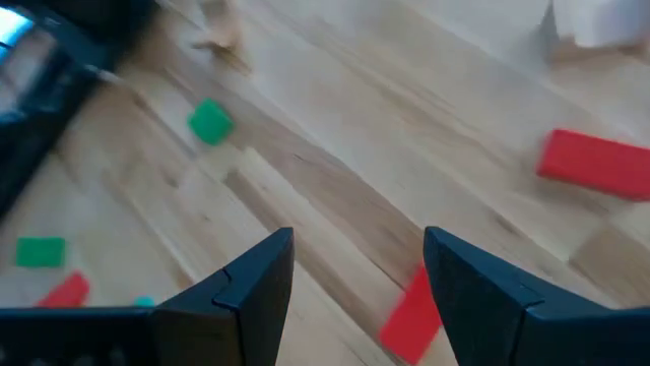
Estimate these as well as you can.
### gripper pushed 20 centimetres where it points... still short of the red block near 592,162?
Nope

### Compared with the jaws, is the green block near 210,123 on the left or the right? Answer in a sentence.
I'd say left.

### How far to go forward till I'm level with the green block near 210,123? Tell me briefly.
21.5 centimetres in the pointing direction.

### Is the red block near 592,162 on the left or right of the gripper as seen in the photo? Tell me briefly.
right

